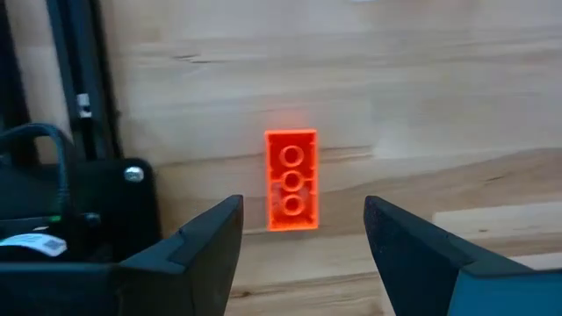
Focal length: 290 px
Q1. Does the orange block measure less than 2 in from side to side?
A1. yes

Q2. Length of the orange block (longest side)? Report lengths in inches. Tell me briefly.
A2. around 2.5 in

